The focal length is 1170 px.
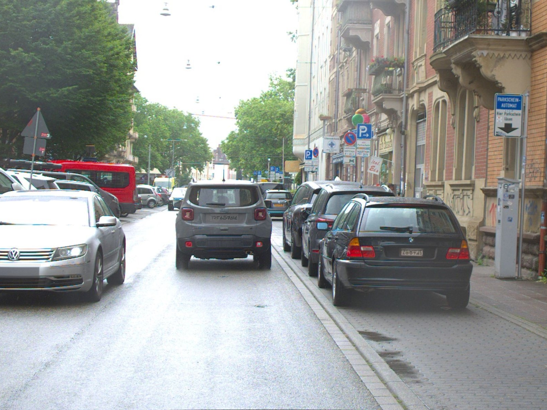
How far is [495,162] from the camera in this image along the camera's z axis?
2441cm

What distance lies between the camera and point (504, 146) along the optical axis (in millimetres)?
23834

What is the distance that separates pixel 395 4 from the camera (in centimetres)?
3948

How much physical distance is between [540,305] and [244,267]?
7.27 metres

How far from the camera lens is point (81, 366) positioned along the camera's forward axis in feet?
32.2

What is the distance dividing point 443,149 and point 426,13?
216 inches

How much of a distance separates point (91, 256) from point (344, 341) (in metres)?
4.57

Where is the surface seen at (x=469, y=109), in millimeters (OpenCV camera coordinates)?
(4602, -2227, 27518)

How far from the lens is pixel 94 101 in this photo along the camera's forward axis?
55007mm

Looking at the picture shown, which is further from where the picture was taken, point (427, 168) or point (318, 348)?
point (427, 168)

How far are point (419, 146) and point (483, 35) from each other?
14986 millimetres

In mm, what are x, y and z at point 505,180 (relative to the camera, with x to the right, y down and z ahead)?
(4641, -476, 23467)

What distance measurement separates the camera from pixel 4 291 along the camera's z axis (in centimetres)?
1470

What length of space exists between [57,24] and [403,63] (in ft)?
70.4

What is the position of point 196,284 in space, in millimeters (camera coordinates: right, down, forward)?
(-1197, 1222, 18074)

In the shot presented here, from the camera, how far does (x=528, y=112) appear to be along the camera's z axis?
20198mm

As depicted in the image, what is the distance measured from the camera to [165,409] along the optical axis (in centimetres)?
802

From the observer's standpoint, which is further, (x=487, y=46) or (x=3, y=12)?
(x=3, y=12)

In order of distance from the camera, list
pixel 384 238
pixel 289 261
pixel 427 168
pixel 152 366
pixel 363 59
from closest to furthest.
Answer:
pixel 152 366
pixel 384 238
pixel 289 261
pixel 427 168
pixel 363 59

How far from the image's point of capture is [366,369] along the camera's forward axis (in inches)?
385

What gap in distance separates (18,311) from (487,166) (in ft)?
44.7

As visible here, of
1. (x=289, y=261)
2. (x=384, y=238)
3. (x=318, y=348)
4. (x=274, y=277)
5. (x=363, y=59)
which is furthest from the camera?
(x=363, y=59)

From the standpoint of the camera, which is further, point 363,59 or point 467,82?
point 363,59
